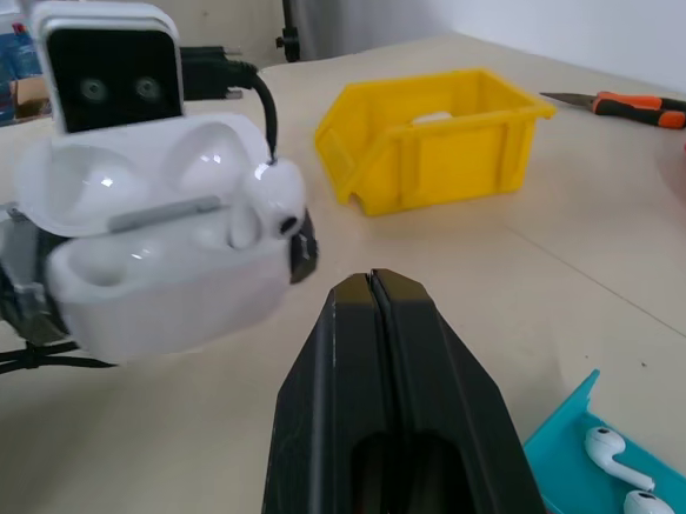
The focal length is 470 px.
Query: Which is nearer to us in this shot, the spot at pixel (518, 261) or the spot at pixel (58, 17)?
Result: the spot at pixel (58, 17)
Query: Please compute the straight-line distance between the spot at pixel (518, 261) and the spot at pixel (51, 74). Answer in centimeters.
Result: 30.9 cm
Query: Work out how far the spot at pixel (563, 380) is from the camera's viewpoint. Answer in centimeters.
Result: 26.4 cm
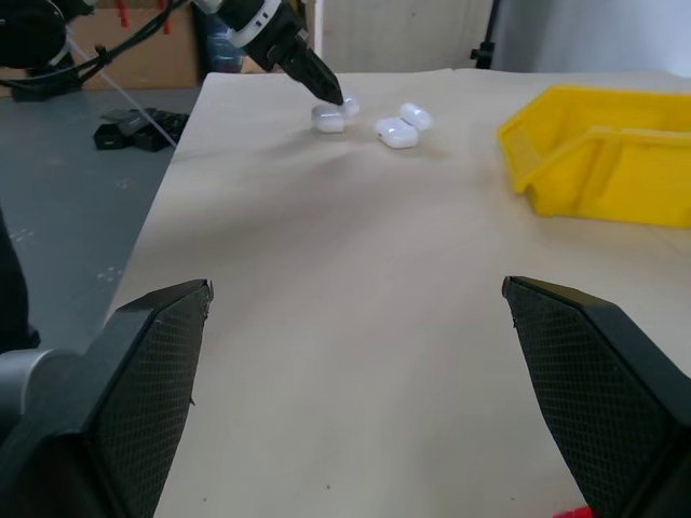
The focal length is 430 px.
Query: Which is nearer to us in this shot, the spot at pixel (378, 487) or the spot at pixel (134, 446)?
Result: the spot at pixel (134, 446)
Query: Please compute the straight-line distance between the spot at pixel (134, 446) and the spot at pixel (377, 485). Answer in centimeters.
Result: 15.0 cm
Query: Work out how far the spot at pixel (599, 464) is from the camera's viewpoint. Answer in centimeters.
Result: 6.7 cm
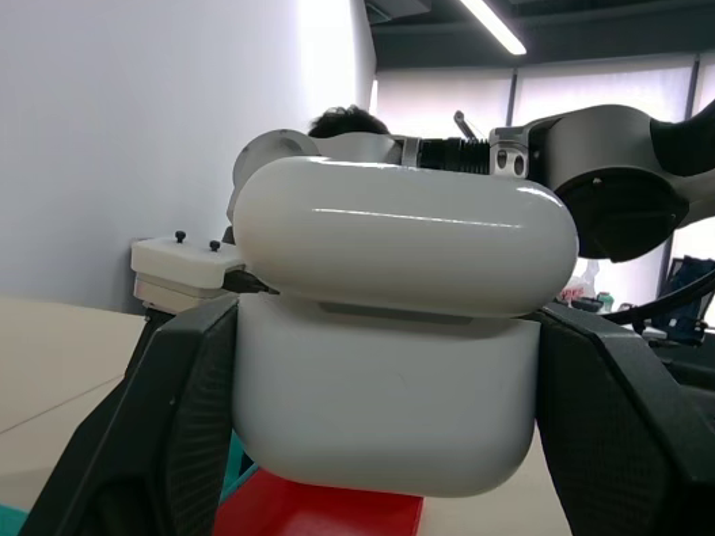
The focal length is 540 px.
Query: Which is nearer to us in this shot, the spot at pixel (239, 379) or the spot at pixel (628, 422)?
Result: the spot at pixel (628, 422)
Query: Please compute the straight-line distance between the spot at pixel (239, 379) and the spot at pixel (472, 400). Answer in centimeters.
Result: 3.7 cm
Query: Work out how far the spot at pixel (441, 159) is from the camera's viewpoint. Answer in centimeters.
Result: 29.0 cm
